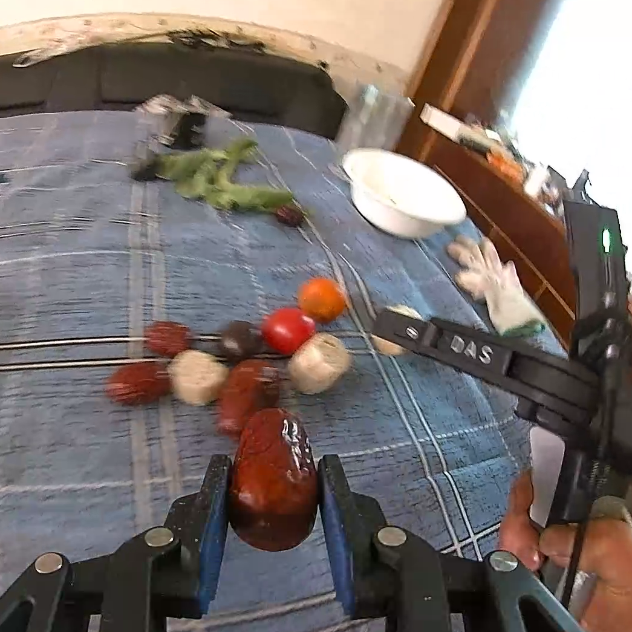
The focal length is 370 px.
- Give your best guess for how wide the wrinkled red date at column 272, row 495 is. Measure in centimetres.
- Roughly 2.5 cm.
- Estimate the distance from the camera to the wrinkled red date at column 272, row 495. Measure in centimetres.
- Looks like 9.9 cm.
